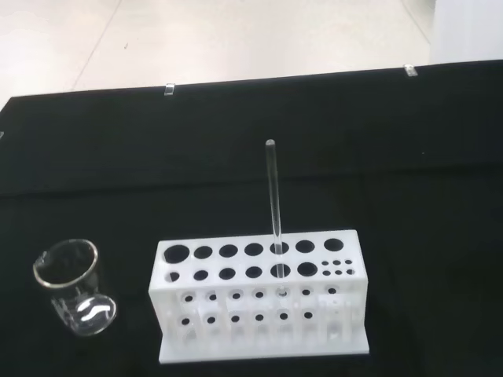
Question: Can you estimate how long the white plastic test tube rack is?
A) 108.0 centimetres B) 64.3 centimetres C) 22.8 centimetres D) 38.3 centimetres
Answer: C)

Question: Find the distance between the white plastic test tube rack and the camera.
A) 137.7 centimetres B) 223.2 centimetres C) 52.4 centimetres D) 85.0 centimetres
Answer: C)

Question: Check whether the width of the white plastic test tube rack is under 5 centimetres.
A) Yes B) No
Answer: B)

